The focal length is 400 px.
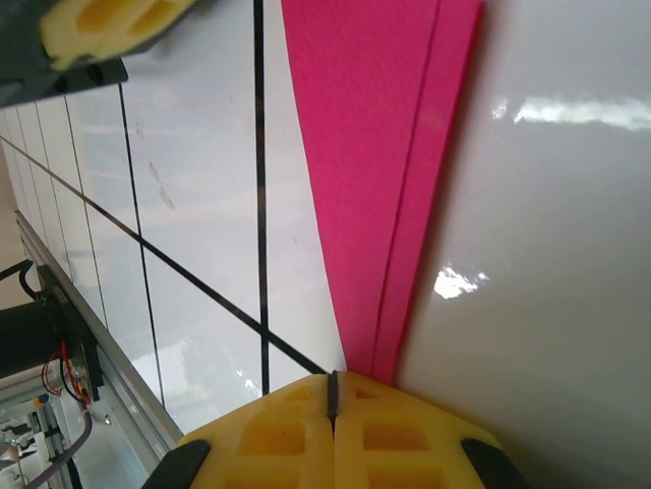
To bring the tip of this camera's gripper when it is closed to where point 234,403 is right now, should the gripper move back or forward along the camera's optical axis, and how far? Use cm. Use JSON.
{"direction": "forward", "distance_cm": 5.6}

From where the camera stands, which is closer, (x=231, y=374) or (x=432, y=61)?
(x=432, y=61)

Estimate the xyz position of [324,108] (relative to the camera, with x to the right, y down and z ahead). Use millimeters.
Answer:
(0, -28, 79)

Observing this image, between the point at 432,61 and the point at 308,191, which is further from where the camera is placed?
the point at 308,191

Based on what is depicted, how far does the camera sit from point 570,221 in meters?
0.053

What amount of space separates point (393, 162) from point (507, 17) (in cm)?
2.6

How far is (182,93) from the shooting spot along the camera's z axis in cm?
12.4

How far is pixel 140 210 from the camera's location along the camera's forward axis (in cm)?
17.7

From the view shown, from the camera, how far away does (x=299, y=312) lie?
0.340 ft

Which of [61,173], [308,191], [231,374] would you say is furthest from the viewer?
[61,173]

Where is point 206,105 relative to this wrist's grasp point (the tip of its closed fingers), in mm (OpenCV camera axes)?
(-36, -76, 22)

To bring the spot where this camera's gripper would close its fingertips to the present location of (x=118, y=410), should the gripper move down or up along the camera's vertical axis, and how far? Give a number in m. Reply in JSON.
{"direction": "down", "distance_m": 0.090}

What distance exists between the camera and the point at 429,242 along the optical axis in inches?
2.75

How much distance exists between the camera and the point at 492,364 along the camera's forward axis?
0.066m

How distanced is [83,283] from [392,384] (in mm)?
314

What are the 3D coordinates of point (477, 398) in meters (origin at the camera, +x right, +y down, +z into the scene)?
(0.027, 0.026, 0.070)

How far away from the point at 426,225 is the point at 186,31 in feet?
0.305

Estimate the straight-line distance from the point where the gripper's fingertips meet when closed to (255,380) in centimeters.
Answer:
4.6

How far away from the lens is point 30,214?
18.80 inches

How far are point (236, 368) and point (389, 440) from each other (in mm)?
81

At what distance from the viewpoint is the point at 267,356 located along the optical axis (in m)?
0.122

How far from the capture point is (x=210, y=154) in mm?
120

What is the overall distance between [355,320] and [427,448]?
0.097 ft

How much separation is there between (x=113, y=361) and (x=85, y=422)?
0.182 meters

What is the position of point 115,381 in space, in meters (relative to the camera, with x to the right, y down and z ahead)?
(-0.163, 0.103, 0.310)

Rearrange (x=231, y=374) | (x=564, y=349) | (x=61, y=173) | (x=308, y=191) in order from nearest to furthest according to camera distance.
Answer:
1. (x=564, y=349)
2. (x=308, y=191)
3. (x=231, y=374)
4. (x=61, y=173)
